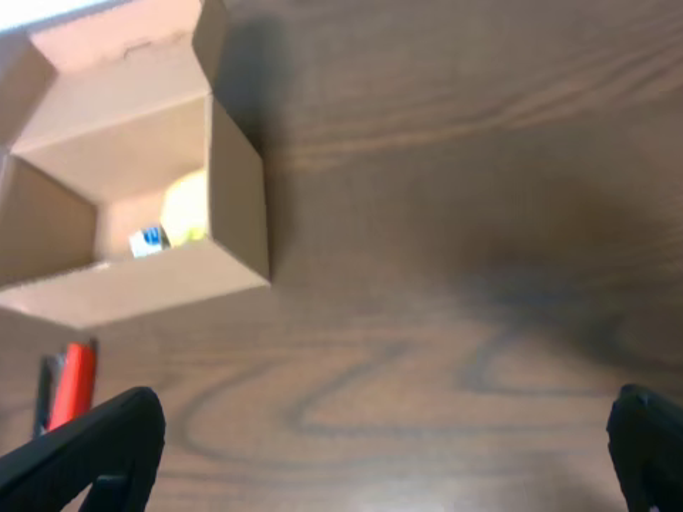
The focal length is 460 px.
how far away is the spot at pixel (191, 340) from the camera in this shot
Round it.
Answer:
0.41 m
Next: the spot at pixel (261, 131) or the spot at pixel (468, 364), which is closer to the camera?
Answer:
the spot at pixel (468, 364)
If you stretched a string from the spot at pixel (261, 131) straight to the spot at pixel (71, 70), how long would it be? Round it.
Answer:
0.20 m
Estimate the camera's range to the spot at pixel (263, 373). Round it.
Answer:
0.38 m
